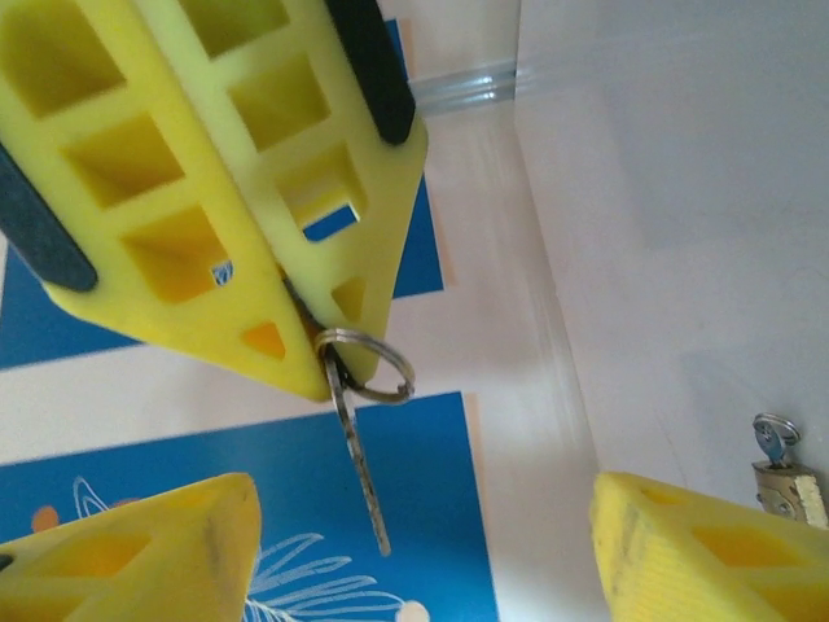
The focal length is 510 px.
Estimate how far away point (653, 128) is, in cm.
25.6
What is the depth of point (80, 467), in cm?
62.5
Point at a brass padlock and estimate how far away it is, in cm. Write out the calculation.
Location: (786, 486)
Endpoints: (757, 482), (804, 467)
Apparent size = √((804 − 757)² + (482 − 467)²) = 49 px
Real size ≈ 1.7 cm
Depth = focal length × real size / apparent size = 510 × 1.7 / 49 = 17.7 cm
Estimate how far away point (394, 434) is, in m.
0.583
